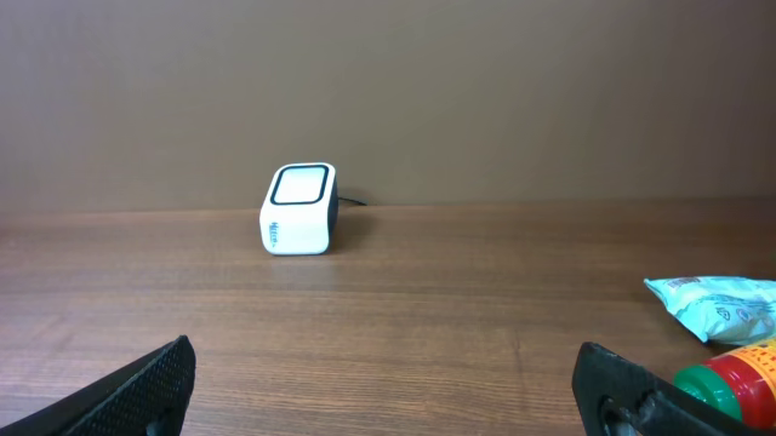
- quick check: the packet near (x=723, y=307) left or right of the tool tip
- Right
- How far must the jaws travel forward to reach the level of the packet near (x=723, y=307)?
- About 18.4 centimeters
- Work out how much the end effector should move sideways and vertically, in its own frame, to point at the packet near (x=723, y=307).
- Right 27.0 centimeters, down 12.4 centimeters
